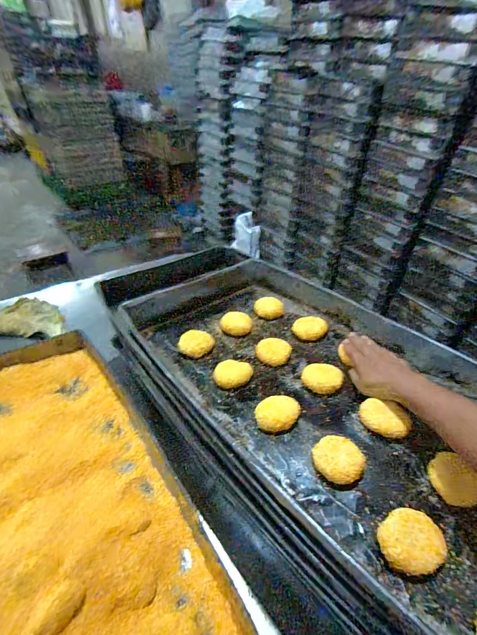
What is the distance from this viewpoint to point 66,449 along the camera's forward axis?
612 millimetres

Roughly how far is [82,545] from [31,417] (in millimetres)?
335

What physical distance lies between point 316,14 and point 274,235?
3.326 ft

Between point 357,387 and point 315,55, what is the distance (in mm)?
1872

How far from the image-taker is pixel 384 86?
1.454m

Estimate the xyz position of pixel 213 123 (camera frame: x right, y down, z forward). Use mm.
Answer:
(-130, -1225, 2334)

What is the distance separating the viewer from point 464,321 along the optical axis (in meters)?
1.291

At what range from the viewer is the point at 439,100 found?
127.5 centimetres

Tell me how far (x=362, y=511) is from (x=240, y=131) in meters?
2.326

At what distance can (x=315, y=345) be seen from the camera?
2.003ft

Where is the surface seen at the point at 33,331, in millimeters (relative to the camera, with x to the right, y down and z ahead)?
(-502, 49, 872)

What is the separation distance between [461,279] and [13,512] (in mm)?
1582

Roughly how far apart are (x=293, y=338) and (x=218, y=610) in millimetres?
459

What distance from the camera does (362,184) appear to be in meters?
1.637

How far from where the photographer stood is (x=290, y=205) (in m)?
2.067

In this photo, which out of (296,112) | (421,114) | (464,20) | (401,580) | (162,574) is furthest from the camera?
(296,112)

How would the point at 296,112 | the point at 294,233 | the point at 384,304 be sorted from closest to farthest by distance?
the point at 384,304 < the point at 296,112 < the point at 294,233

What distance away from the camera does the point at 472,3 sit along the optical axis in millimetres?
1109

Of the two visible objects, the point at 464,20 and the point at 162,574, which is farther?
the point at 464,20

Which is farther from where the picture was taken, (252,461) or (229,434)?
(229,434)

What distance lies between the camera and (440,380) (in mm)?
526

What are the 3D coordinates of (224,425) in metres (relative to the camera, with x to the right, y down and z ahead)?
(-0.018, 0.167, 0.470)
